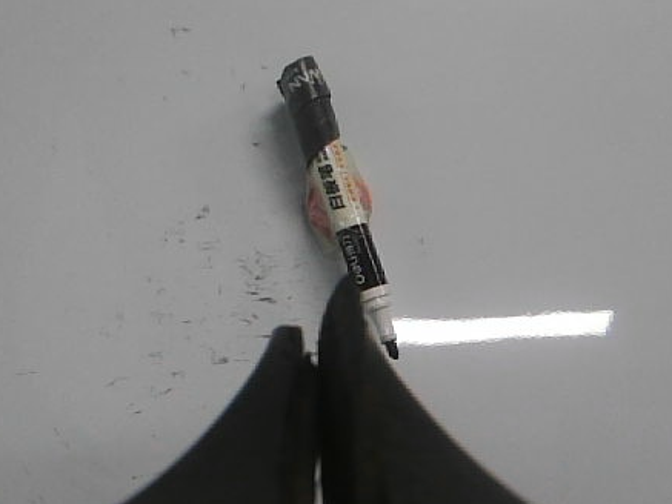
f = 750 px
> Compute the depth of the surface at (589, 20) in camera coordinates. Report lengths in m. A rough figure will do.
That's 0.37 metres.
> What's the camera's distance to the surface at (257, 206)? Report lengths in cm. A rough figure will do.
Looks like 35 centimetres.
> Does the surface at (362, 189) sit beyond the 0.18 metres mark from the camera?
yes
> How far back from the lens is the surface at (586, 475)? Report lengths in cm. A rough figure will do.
Roughly 33 centimetres from the viewpoint.
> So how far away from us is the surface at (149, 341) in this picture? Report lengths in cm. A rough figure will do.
It's about 34 centimetres away.
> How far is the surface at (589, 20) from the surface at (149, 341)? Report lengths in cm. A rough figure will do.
Just about 26 centimetres.
